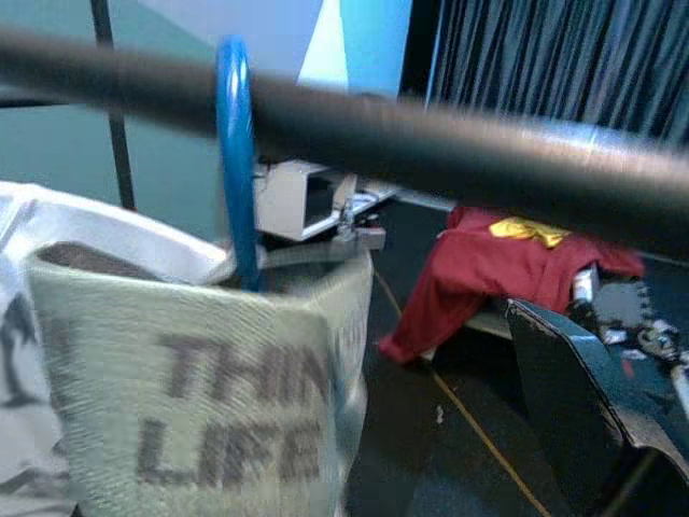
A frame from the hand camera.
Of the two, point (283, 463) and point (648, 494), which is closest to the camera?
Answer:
point (648, 494)
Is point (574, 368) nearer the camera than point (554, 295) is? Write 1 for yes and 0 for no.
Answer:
1
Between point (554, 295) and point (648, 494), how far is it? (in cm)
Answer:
102.7
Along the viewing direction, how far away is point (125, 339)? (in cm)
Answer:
7.8
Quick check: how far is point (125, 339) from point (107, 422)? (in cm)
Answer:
2.5
